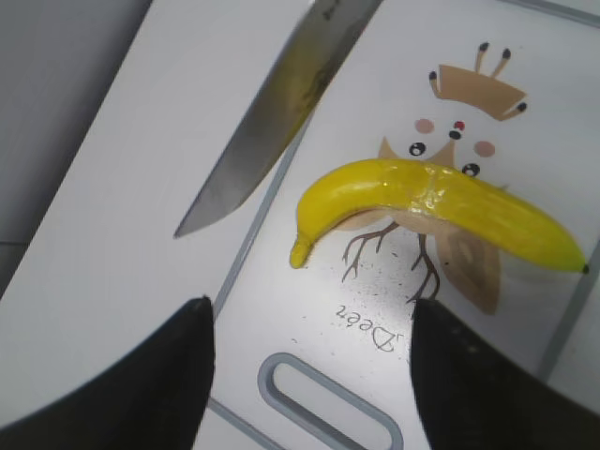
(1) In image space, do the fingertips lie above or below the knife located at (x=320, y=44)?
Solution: below
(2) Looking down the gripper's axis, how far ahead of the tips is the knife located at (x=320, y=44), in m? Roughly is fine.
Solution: ~0.28 m
